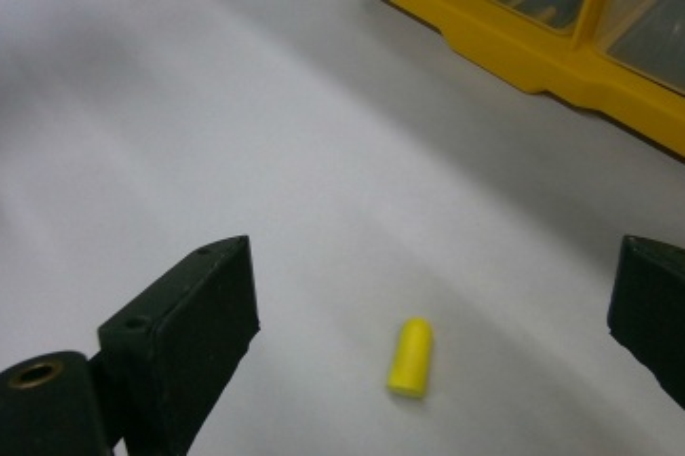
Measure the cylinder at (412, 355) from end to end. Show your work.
Physical size ≈ 2.4 cm
Endpoints: (405, 394), (420, 317)
Apparent size = √((420 − 405)² + (394 − 317)²) = 78 px
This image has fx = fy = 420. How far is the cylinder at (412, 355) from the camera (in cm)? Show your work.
Depth = focal length × physical size ÷ apparent size = 420 × 2.4 ÷ 78 = 12.9 cm
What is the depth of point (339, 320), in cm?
14.7
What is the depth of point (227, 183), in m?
0.182
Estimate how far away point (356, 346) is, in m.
0.142
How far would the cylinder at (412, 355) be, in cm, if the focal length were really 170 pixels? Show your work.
Depth = focal length × physical size ÷ apparent size = 170 × 2.4 ÷ 78 = 5.2 cm
